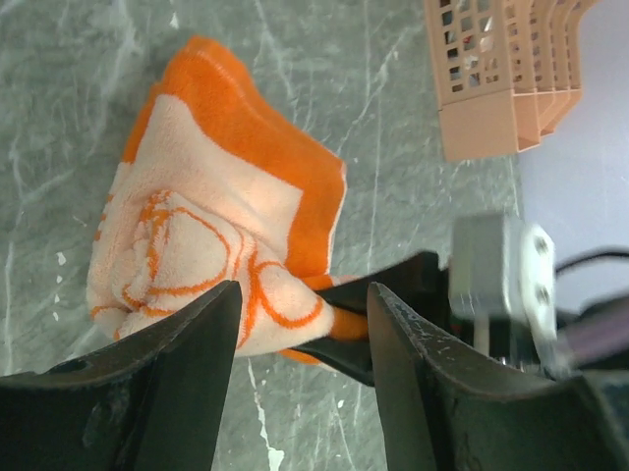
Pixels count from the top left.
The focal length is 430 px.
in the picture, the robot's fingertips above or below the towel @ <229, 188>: below
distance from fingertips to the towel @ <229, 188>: 14 centimeters
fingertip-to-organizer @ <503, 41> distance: 43 centimeters
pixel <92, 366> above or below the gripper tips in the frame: below
